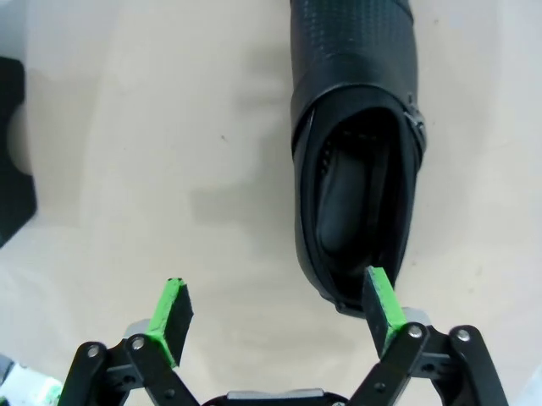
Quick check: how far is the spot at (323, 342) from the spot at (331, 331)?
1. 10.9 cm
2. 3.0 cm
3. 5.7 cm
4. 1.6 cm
4.
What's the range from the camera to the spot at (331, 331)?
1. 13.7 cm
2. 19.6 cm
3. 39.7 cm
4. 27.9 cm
4.
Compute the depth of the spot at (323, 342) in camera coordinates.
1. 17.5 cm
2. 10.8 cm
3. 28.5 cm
3.
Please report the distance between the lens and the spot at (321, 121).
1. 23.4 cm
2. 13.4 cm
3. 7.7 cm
2.
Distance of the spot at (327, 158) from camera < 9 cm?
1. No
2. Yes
1.
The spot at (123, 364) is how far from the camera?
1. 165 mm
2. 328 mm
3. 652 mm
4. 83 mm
4.
